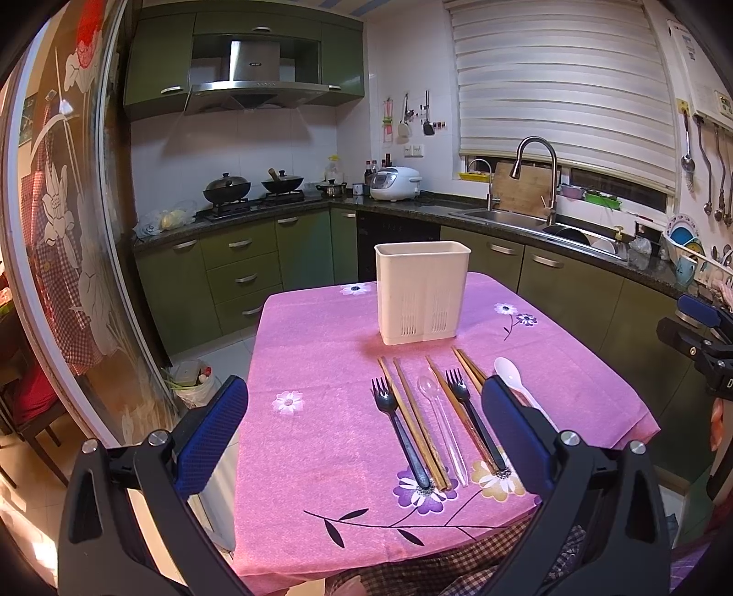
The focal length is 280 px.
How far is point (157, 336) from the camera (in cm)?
136.5
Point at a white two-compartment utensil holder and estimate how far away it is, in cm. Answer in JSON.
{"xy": [421, 278], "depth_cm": 41.3}
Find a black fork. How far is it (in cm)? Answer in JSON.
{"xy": [454, 377], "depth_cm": 38.5}
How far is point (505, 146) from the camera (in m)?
1.34
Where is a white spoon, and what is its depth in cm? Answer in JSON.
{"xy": [505, 367], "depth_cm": 37.6}
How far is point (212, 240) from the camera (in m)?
1.38
